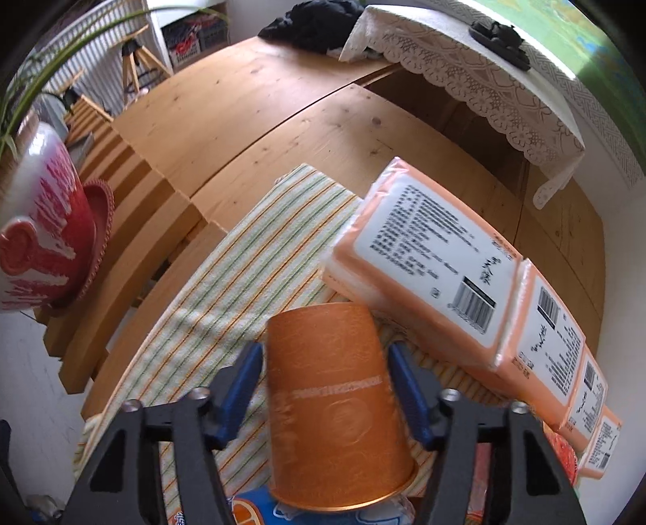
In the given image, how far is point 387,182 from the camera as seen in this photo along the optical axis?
13.0cm

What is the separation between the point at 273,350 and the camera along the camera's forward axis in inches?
4.18

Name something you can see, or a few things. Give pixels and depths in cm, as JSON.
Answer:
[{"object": "striped tablecloth", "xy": [226, 275], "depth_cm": 15.3}, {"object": "orange cup", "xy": [335, 400], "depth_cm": 8.6}]

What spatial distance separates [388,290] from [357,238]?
0.095ft

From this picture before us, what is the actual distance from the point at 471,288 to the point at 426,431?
0.084 metres

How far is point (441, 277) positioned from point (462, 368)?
7.8cm

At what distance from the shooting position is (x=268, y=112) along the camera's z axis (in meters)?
0.582

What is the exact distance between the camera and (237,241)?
0.159 metres

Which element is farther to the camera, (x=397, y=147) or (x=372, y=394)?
(x=397, y=147)

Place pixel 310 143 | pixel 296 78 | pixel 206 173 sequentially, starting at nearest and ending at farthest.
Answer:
1. pixel 206 173
2. pixel 310 143
3. pixel 296 78

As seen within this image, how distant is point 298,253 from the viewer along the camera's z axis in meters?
0.161

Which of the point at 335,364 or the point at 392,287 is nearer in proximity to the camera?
the point at 335,364

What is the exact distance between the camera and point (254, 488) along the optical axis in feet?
0.383

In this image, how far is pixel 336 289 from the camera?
0.486ft

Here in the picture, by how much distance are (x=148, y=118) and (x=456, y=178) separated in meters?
1.015

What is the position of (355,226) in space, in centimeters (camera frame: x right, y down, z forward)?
(1.5, -2.6, 11.9)

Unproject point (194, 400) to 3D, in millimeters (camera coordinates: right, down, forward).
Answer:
(-43, 40, 68)

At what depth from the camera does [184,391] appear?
0.431ft
